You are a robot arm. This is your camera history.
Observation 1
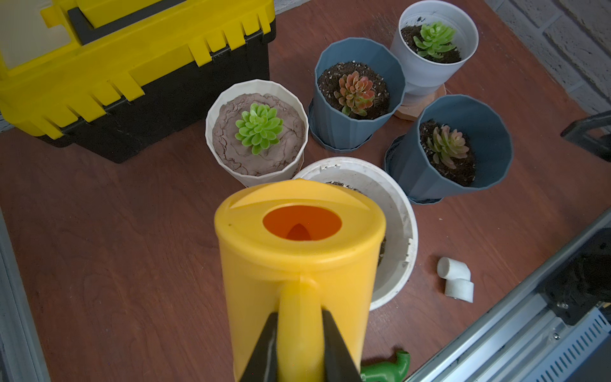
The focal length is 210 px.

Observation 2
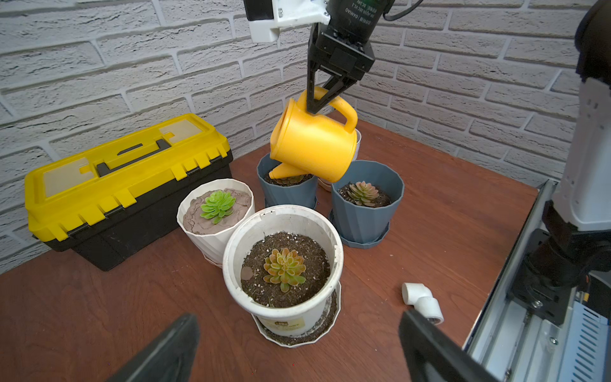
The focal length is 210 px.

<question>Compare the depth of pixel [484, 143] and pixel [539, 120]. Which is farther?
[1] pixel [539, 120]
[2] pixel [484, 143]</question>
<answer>[2]</answer>
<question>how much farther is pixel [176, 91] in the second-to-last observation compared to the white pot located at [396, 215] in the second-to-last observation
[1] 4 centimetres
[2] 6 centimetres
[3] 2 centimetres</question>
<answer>[2]</answer>
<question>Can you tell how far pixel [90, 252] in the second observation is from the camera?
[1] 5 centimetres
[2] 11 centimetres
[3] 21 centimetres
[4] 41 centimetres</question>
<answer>[4]</answer>
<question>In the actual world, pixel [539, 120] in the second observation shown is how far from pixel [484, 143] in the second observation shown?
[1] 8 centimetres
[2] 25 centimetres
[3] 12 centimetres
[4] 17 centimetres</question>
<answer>[3]</answer>
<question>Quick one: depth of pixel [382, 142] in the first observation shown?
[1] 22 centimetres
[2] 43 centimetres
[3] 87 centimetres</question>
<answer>[2]</answer>
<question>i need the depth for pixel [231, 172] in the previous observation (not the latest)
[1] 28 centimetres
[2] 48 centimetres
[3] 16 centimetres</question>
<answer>[1]</answer>
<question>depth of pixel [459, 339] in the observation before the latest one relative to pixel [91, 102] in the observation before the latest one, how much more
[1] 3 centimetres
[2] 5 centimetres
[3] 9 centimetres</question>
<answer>[3]</answer>
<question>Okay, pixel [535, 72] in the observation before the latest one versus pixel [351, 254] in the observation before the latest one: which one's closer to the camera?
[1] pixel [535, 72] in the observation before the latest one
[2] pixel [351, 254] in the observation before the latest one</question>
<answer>[2]</answer>
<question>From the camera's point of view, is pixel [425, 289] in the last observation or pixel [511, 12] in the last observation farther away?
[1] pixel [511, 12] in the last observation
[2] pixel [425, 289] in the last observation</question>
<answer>[1]</answer>
